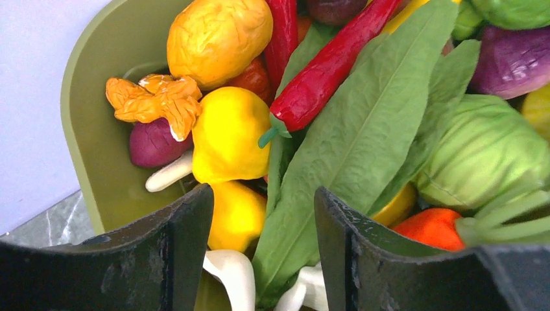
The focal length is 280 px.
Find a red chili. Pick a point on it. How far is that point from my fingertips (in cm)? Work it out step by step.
Where the fingertips would meet: pixel (262, 190), depth ~ 14.9 cm
Red chili: pixel (300, 102), depth ~ 18.5 cm
Forward = object depth - fingertip depth = 18.5 - 14.9 = 3.6 cm
Right of the fingertips ~ 2.3 cm
Down from the fingertips ~ -5.4 cm
Straight-line distance = sqrt(forward**2 + right**2 + down**2) = sqrt(3.6**2 + 2.3**2 + (-5.4)**2) = 6.9 cm
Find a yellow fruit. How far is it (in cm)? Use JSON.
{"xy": [220, 32], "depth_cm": 18.5}
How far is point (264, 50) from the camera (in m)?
0.23
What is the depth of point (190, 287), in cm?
10.8
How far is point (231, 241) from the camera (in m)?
0.23
